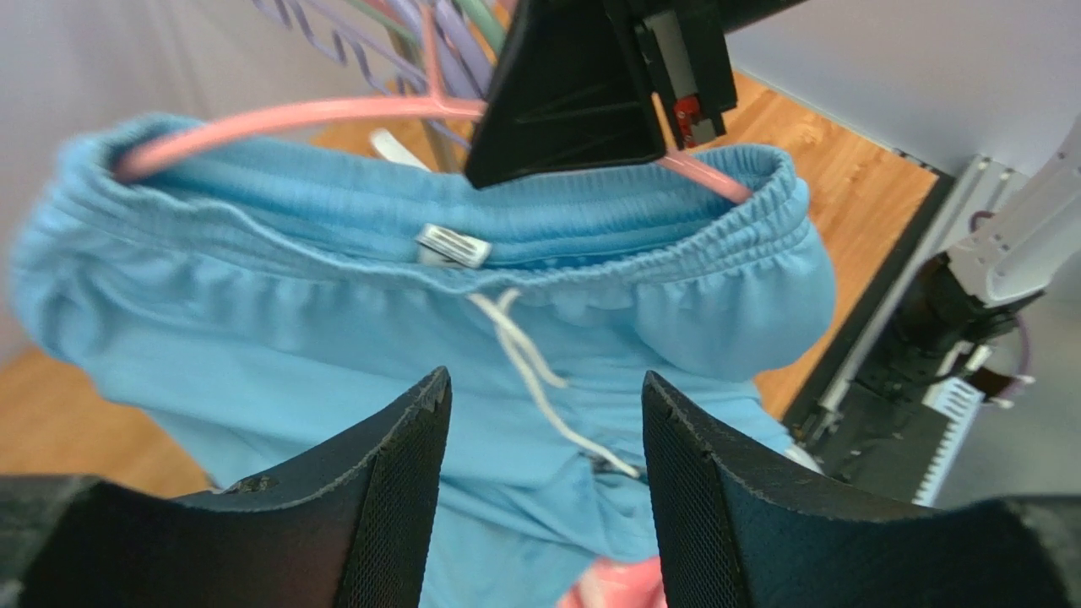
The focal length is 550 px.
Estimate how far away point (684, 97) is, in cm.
16.7
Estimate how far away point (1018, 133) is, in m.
0.671
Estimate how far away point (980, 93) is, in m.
0.664
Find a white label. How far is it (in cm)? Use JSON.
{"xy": [467, 250], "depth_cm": 24.7}
